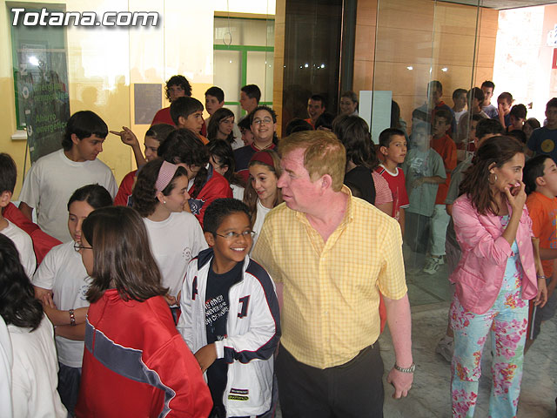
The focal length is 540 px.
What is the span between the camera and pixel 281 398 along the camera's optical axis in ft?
7.73

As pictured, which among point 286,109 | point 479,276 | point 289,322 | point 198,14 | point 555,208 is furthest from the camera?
point 286,109

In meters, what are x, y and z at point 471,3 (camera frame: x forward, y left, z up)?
(5.24, -1.89, 2.01)

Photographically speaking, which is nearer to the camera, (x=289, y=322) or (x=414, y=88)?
(x=289, y=322)

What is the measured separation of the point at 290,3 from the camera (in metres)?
8.53

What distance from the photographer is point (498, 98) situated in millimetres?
8531

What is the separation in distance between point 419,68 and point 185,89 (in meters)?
2.61

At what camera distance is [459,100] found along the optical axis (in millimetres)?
5301

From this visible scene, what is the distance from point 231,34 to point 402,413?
5.73 m

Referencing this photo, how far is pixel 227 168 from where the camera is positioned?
4.25 meters

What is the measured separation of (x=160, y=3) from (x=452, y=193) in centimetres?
430

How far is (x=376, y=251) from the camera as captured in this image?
2088 mm

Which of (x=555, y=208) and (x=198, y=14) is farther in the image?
(x=198, y=14)

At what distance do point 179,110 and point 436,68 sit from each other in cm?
262

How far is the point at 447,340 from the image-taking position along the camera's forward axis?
13.9 ft

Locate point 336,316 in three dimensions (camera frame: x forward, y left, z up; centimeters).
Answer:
(213, -23, -43)

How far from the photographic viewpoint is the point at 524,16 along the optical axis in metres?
8.73

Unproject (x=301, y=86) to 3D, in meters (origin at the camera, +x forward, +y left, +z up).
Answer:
(8.78, -0.38, 2.01)

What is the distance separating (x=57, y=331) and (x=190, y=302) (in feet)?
2.10

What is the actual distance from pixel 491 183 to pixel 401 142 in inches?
67.5

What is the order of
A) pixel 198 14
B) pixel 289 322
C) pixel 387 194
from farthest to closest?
pixel 198 14, pixel 387 194, pixel 289 322

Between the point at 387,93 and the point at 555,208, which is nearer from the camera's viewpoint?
the point at 555,208

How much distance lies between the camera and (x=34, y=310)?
5.50 ft
